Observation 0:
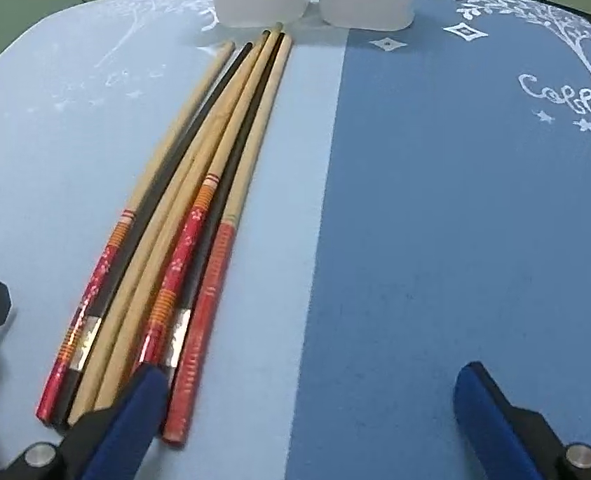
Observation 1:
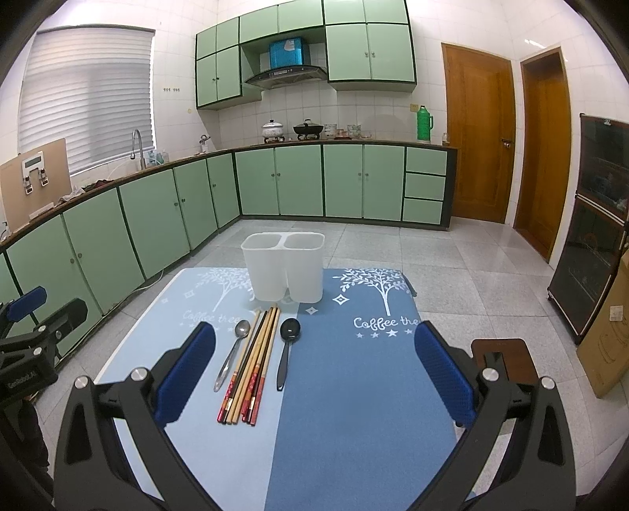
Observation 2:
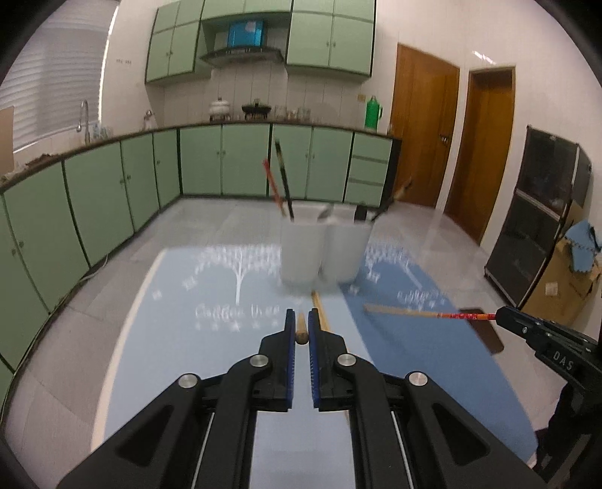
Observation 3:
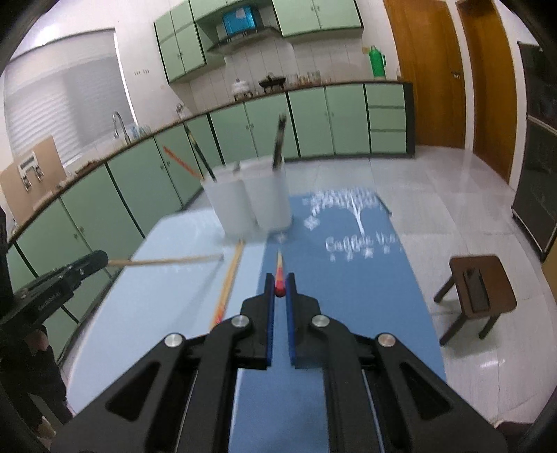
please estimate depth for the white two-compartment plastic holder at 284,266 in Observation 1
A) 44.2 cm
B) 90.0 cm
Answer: A
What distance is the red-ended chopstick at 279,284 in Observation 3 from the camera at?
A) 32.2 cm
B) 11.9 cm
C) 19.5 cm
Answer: B
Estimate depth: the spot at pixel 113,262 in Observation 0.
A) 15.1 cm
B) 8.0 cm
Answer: A
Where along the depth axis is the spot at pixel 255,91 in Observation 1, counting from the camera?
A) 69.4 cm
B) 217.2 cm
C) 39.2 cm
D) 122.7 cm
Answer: B
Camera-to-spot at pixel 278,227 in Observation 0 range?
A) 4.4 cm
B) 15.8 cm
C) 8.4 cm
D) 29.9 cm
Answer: B
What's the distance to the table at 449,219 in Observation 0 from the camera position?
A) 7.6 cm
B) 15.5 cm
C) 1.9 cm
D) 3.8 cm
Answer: B
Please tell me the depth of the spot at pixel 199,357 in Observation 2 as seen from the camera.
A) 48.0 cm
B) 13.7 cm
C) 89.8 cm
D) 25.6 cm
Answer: D
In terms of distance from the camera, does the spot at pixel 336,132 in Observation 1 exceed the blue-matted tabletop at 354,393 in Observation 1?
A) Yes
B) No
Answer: A
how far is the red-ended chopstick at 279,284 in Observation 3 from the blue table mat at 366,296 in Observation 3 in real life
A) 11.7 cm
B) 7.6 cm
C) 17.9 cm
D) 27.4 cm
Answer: C
